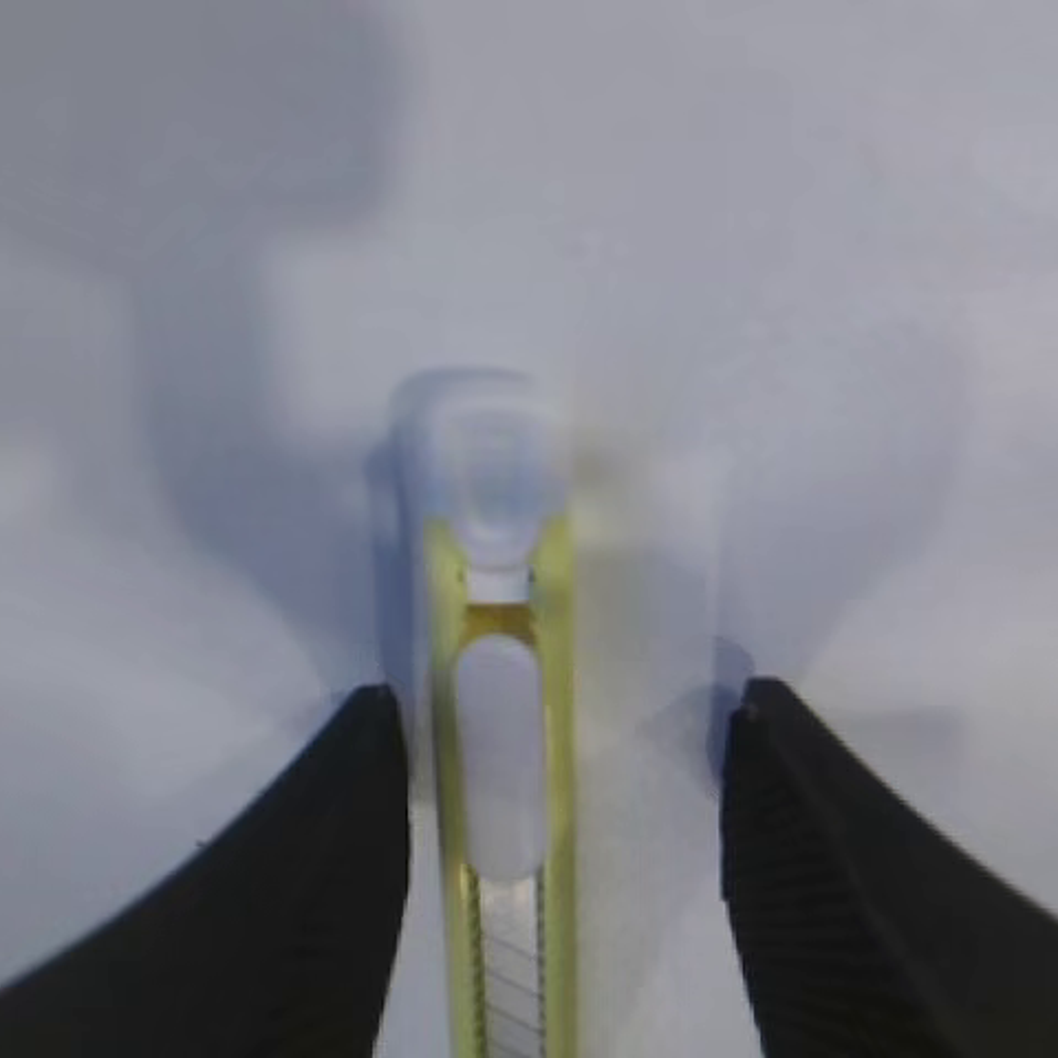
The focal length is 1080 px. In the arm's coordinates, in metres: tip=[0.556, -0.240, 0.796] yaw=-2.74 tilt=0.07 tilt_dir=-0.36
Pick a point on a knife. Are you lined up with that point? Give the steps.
Knife: pixel (494, 836)
Going straight down, the gripper lands at: (558, 714)
Error right in the image ~ -0.006 m
Error up in the image ~ -0.008 m
Image right, in the arm's axes = (cos(yaw), sin(yaw)) = (cos(-2.74), sin(-2.74)) = (-0.920, -0.391)
Image up, in the arm's axes = (-sin(yaw), cos(yaw)) = (0.391, -0.920)
Move = error right * image right + error up * image up = -0.006 * (-0.920, -0.391) + (-0.008) * (0.391, -0.920) = (0.002, 0.010) m
New position = tip + move = (0.556, -0.240) + (0.002, 0.010) = (0.558, -0.230) m
Distance to move = sqrt(0.002**2 + 0.010**2) = 0.010 m
Lined up (within 0.02 m)? 0.010 < 0.02, so yes
